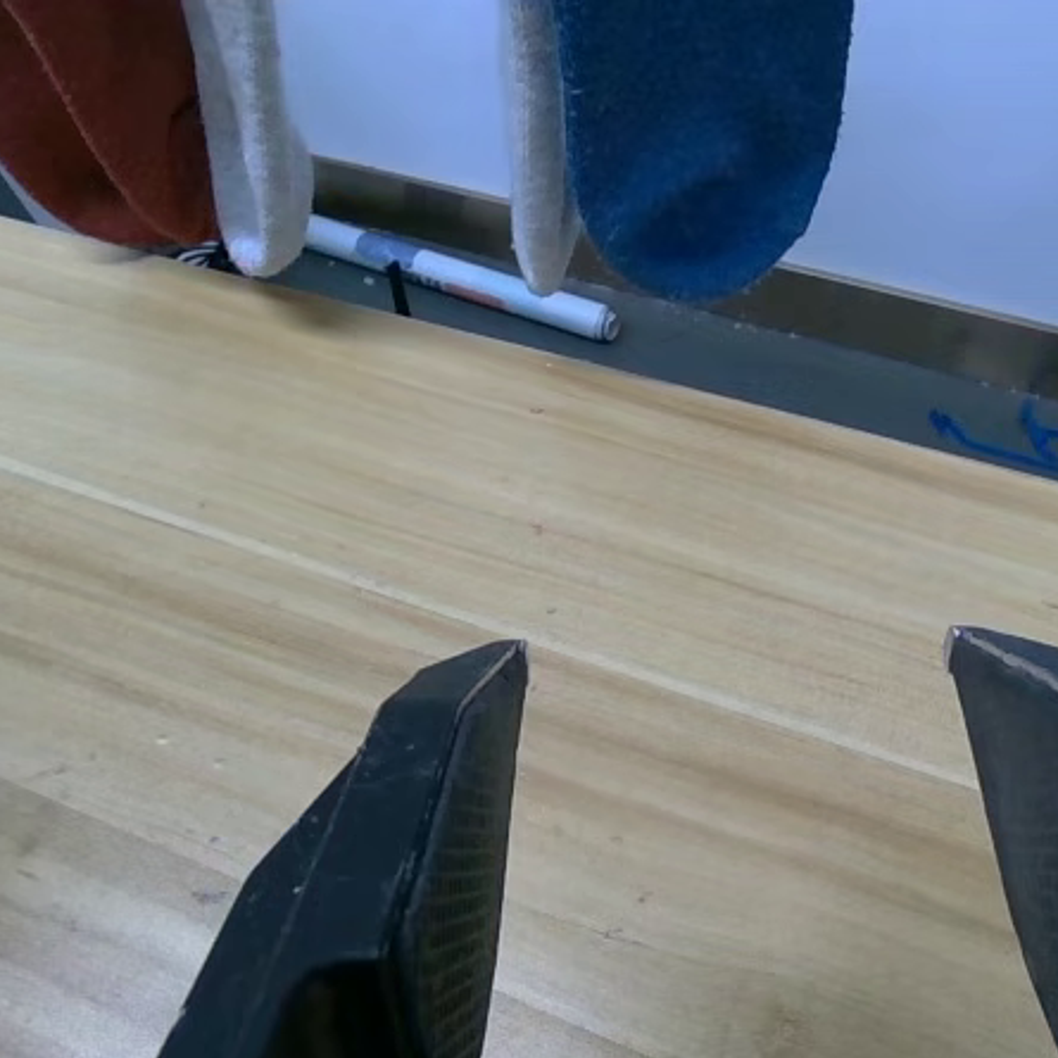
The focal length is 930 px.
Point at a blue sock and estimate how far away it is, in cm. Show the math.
Position in the image: (700, 101)
Edges: (567, 149), (833, 149)
Size in pixels = 833 - 567 = 266 px
Real size ~ 6.9 cm
Distance from the camera = focal length * real size / size in pixels = 930 * 6.9 / 266 = 24.1 cm
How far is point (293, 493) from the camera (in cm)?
26.0
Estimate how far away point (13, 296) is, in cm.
31.7
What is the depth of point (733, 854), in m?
0.20
